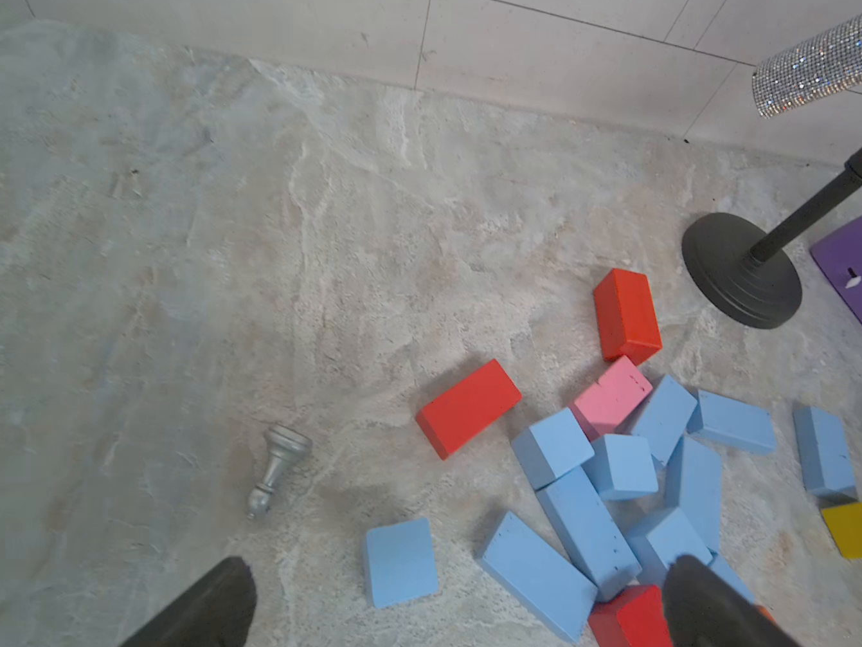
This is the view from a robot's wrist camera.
How far away from the viewer does the small silver pawn sit?
(a) 0.21 meters
(b) 0.11 meters
=> a
What's the minimum gripper opening that fits around the single blue block?
=> 0.03 meters
